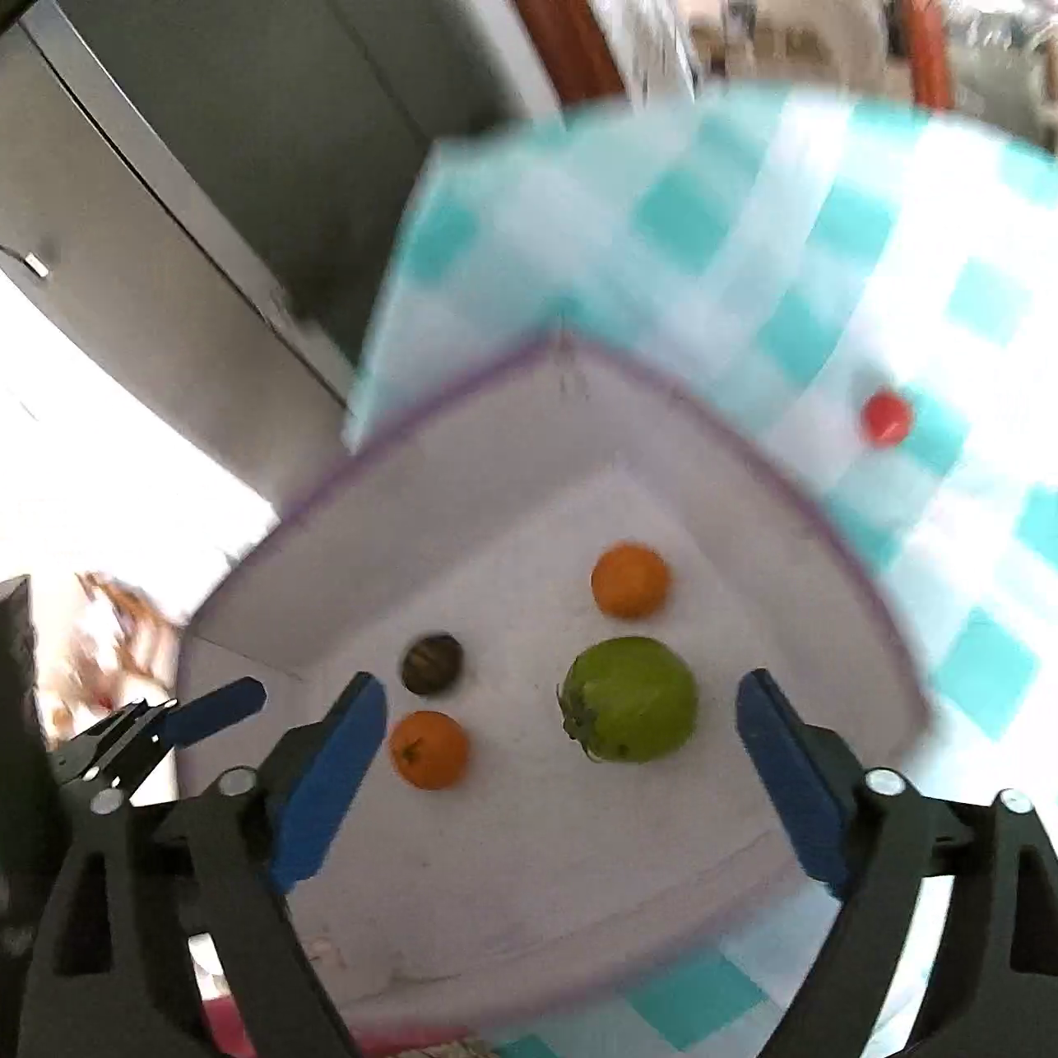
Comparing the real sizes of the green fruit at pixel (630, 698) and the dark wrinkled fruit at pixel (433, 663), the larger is the green fruit.
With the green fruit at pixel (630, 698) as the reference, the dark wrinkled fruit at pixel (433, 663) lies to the left in the picture.
